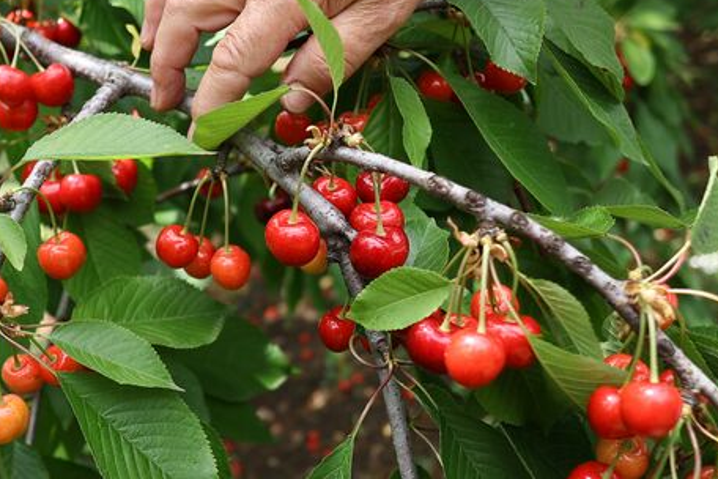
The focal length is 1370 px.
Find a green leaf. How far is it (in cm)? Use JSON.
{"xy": [111, 141], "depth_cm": 48.3}
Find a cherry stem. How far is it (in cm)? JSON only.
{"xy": [377, 204], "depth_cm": 49.7}
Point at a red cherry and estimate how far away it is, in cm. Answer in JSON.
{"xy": [378, 251], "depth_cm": 48.9}
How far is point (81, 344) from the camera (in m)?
0.50
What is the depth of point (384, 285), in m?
0.45
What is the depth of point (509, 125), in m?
0.58
